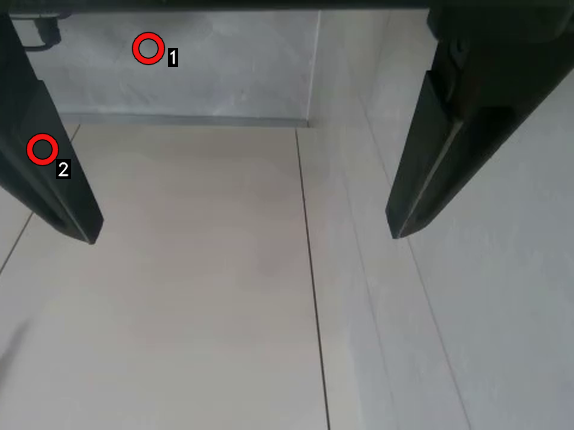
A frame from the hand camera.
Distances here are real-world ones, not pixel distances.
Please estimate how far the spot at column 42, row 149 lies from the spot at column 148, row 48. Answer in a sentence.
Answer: In the real scene, the spot at column 42, row 149 and the spot at column 148, row 48 are separated by 0.73 m, point to point.
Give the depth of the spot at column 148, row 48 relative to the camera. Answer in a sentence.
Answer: The depth at the spot at column 148, row 48 is 0.72 m.
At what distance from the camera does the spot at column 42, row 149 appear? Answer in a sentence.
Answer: The spot at column 42, row 149 lies at roughly 0.09 m from the camera.
